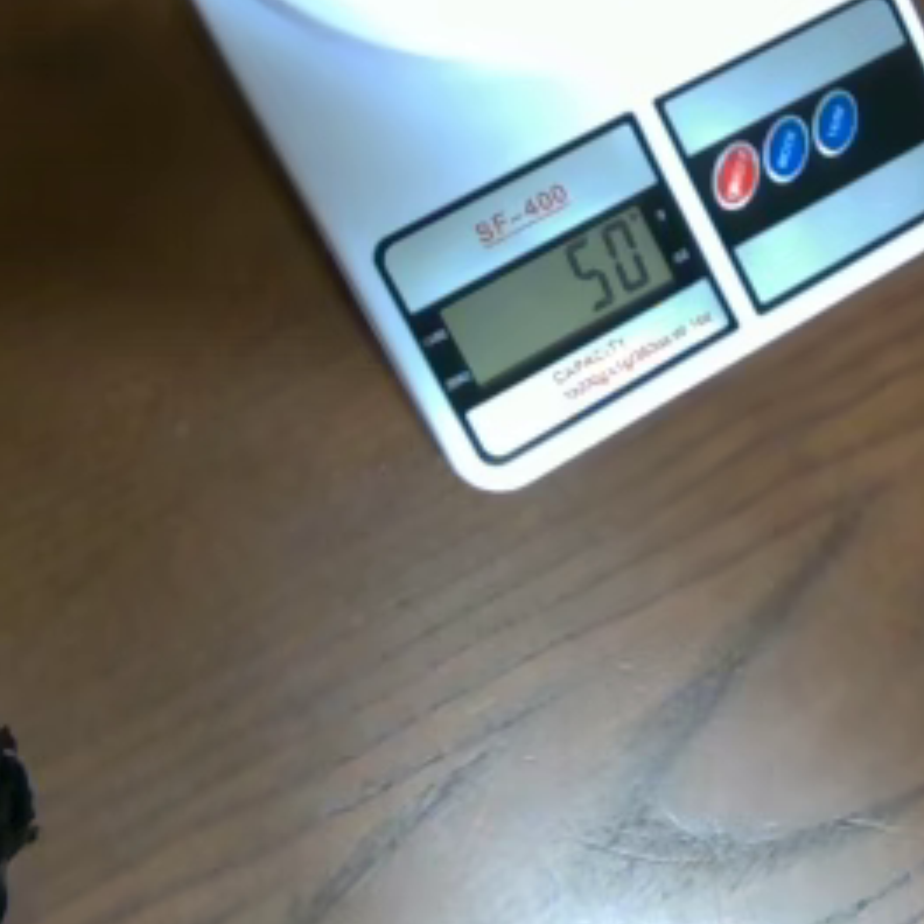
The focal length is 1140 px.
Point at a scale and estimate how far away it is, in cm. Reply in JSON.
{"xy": [624, 138], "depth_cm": 25.5}
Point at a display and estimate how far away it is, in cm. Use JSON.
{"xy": [600, 271], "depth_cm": 25.4}
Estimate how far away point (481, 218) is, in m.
0.247
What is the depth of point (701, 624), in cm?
27.1
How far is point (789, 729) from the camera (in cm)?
27.3
